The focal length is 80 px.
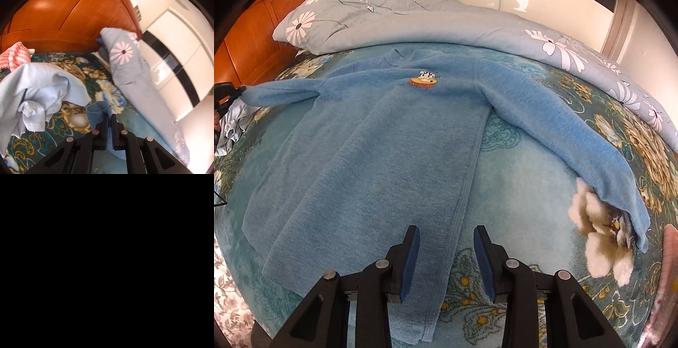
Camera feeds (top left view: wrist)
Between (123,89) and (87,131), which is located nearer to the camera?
(87,131)

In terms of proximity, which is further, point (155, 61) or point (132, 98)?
point (155, 61)

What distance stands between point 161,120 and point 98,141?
597 mm

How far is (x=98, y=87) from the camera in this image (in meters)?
0.382

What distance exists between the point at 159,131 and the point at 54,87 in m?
0.628

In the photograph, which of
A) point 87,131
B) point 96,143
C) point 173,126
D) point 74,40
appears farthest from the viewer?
point 173,126

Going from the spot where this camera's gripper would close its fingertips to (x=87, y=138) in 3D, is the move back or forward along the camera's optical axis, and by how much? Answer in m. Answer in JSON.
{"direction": "back", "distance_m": 0.066}

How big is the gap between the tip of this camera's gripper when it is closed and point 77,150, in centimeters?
7.9

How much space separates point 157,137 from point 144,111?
0.221 metres

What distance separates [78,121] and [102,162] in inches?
5.51

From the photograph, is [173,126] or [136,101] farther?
[173,126]

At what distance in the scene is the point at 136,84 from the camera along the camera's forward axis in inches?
20.80

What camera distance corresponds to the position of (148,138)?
63mm

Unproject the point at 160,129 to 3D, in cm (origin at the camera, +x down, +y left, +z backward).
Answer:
(24.8, -36.6, -45.0)

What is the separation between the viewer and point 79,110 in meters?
0.246

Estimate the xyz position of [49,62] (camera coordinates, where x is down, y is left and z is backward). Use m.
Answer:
(-0.142, 0.262, -0.274)

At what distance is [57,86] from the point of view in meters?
0.133

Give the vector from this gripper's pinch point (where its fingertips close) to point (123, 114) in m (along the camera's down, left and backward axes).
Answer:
(0.061, -0.072, -0.244)

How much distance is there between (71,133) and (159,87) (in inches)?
69.70

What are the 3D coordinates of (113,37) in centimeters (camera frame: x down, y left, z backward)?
(-31.2, -2.6, -37.6)

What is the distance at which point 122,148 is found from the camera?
64 millimetres

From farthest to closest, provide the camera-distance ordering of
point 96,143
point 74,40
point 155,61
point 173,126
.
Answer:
1. point 155,61
2. point 173,126
3. point 74,40
4. point 96,143

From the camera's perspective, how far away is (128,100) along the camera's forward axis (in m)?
0.484

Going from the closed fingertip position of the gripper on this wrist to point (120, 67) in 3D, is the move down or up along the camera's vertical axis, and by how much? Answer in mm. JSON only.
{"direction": "up", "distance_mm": 184}

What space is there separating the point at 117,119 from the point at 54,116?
0.242 m

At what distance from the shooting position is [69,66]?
338 mm

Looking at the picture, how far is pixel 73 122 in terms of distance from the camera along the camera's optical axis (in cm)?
20.6
